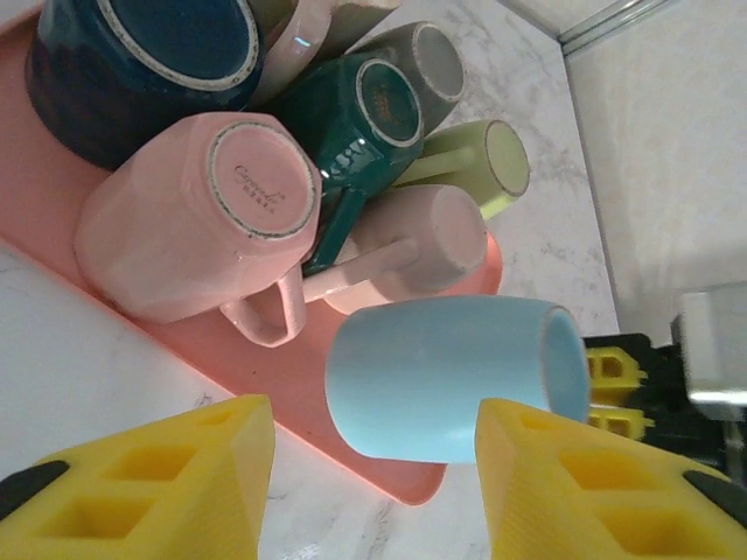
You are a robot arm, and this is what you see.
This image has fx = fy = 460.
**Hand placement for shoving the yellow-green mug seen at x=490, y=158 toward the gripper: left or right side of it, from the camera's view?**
right

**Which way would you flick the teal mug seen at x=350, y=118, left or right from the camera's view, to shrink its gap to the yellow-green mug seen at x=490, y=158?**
right

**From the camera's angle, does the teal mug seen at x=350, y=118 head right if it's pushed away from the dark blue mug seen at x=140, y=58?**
yes

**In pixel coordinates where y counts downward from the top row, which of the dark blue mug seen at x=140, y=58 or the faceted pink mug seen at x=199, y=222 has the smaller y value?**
the dark blue mug

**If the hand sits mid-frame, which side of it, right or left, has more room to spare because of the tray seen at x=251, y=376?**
right

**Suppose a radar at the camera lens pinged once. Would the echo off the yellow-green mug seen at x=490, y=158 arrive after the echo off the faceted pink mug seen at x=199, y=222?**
yes

